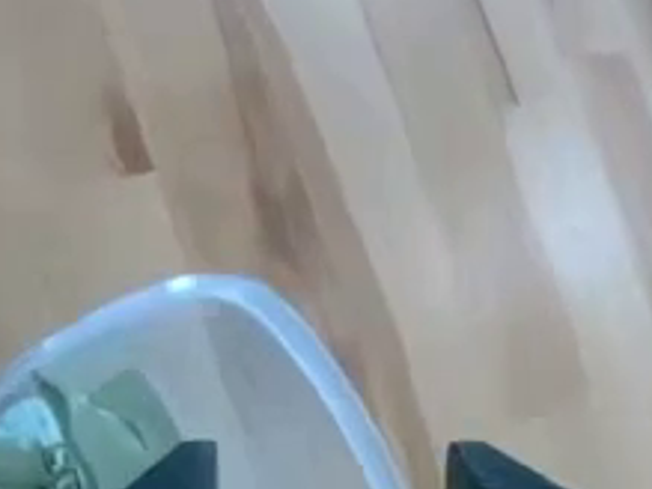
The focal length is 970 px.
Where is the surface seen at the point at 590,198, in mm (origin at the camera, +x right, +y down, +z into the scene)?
(90, -15, 342)

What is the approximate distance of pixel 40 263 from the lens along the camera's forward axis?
21.2 cm

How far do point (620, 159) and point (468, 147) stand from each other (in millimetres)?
78

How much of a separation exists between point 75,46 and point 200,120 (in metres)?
0.04

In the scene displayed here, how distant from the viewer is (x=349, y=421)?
18.4cm

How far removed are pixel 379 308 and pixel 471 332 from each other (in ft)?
0.12

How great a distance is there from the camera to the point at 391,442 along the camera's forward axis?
0.847 feet

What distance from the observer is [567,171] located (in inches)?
13.31

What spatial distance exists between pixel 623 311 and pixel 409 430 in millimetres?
110

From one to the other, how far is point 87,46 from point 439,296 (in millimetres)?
120

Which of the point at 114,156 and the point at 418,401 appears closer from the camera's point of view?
the point at 114,156

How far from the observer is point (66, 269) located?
0.22 metres

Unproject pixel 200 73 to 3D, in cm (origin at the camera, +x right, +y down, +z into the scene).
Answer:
(-3.3, -4.4, 25.5)

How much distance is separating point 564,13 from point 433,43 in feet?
0.24

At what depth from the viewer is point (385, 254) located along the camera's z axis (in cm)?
27.6

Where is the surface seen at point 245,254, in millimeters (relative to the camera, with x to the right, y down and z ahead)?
(-21, 3, 247)

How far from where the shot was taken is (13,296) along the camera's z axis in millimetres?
206

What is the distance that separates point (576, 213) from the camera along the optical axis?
0.33 m

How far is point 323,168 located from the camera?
0.891ft
